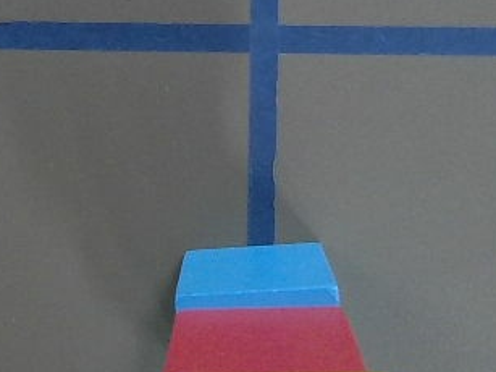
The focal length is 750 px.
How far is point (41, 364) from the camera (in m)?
0.273
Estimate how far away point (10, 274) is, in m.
0.270
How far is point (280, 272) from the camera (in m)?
0.237
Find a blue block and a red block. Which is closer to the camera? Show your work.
Blue block: at (264, 275), depth ≈ 23.4 cm
Red block: at (290, 340), depth ≈ 19.7 cm
Depths: 19.7 < 23.4
Closer to the camera: red block
